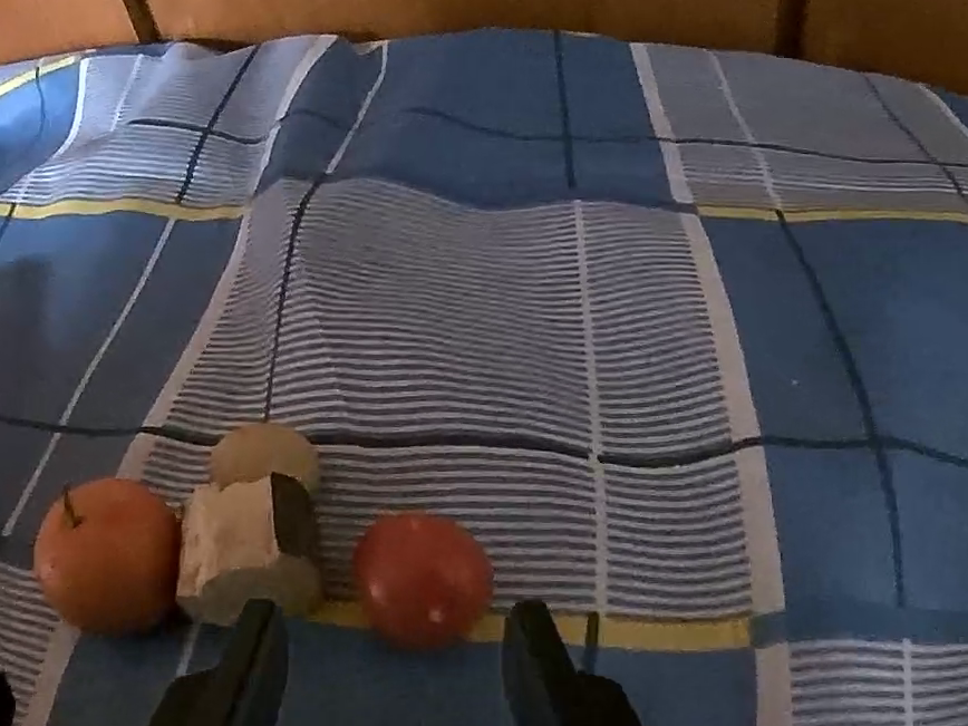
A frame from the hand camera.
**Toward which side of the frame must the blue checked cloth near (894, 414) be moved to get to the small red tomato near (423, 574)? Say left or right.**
left

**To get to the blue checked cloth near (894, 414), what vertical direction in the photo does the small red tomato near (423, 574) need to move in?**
up

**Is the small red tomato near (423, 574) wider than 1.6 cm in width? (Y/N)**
Y.

